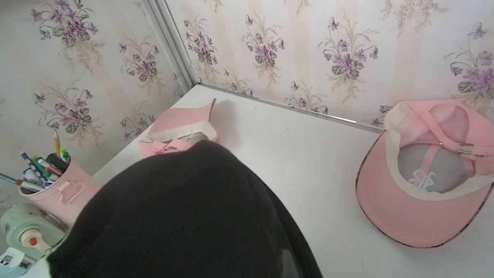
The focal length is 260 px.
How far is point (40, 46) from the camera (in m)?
0.559
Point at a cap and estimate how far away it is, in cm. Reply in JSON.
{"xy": [433, 165], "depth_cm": 44.8}
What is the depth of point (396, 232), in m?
0.387
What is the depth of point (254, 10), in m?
0.591
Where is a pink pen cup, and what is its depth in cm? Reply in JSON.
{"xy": [66, 197], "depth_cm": 49.0}
